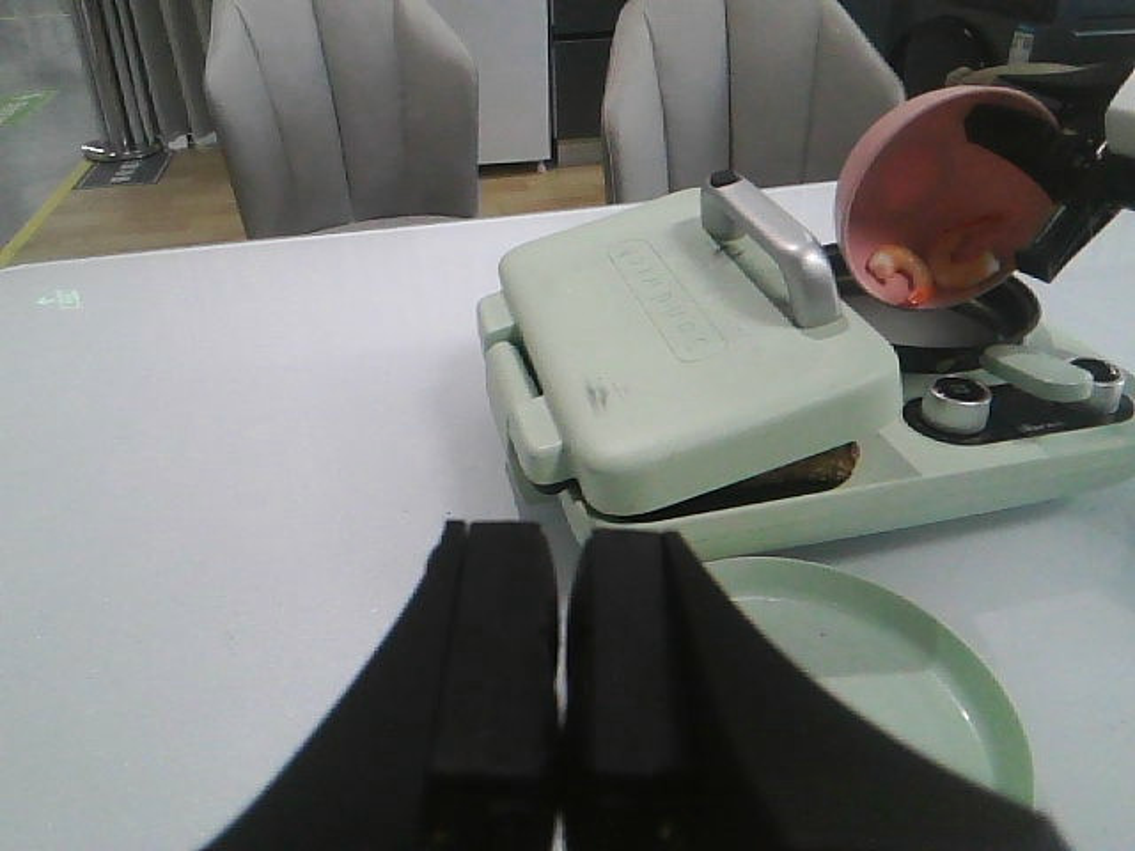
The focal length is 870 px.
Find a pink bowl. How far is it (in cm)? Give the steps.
Location: (919, 185)
Endpoints: (940, 304), (949, 88)
Span in the image = sqrt((949 - 940)**2 + (304 - 88)**2) = 216 px
Physical span ~ 12.1 cm
Distance from the camera = focal length * physical span / span in the image = 870 * 12.1 / 216 = 48.7 cm
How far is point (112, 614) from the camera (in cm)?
45.1
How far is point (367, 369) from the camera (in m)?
0.660
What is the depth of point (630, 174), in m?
1.320
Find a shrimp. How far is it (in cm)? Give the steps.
Location: (896, 266)
Endpoints: (878, 249), (928, 299)
Span in the image = sqrt((928 - 878)**2 + (299 - 249)**2) = 71 px
Physical span ~ 4.2 cm
Distance from the camera = focal length * physical span / span in the image = 870 * 4.2 / 71 = 51.5 cm
